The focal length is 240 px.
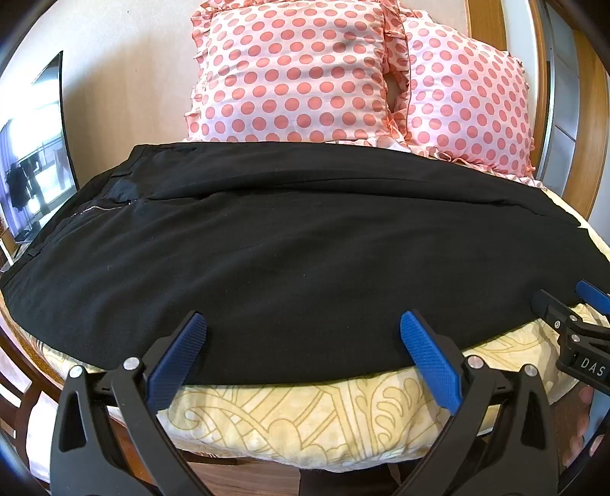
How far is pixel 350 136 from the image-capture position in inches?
15.83

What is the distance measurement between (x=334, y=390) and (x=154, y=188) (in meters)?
0.28

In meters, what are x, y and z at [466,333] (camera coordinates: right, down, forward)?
(0.087, 0.045, 0.098)

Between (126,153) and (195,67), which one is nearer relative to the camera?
(195,67)

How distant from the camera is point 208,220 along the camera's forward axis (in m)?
0.18

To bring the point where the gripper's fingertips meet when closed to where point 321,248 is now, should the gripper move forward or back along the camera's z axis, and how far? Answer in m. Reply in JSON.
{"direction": "forward", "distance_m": 0.024}

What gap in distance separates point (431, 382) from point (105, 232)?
0.27m

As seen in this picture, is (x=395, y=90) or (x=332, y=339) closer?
(x=332, y=339)

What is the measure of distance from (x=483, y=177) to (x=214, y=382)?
0.44 m

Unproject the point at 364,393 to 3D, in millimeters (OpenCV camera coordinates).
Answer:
(25, 60, 83)

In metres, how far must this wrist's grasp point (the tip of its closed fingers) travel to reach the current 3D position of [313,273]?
0.02

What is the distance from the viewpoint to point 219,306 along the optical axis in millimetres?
114

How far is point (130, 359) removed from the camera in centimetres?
6.2

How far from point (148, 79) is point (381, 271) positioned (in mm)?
747

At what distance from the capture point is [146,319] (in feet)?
0.33

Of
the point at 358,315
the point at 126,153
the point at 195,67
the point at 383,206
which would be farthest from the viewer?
the point at 126,153

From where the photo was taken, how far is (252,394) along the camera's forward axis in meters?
0.08

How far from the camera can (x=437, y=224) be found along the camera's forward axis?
0.592ft

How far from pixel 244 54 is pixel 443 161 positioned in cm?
43.7

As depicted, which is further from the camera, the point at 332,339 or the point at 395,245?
the point at 395,245

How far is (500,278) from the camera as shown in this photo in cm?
12.6

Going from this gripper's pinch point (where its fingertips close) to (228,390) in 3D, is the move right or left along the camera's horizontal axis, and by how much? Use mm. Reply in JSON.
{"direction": "left", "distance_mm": 33}

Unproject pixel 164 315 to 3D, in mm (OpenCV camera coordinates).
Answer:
(-74, 35, 105)

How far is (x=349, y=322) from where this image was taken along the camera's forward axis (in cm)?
11.0

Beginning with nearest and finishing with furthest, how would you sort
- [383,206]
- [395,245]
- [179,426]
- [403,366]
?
[179,426], [403,366], [395,245], [383,206]

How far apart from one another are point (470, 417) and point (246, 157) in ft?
1.14

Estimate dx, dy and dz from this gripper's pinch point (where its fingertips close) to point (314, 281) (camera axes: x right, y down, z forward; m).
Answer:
(0.006, -0.017, 0.000)
